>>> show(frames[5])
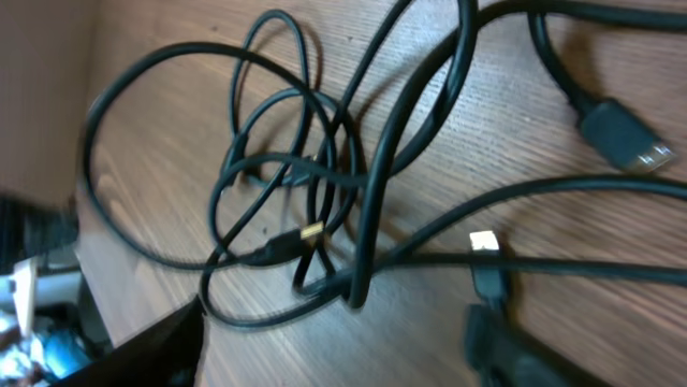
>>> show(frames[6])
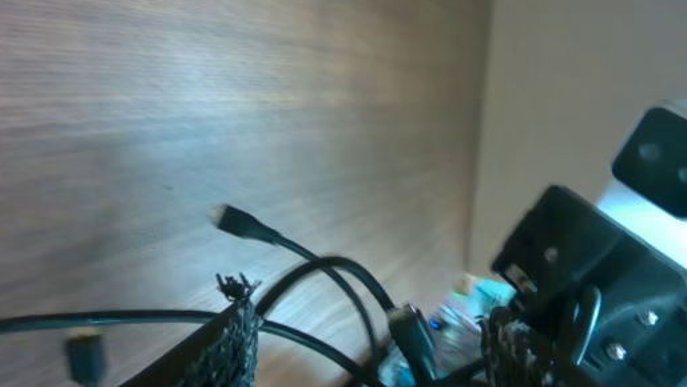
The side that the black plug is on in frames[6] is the left.
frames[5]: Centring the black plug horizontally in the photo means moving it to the left.
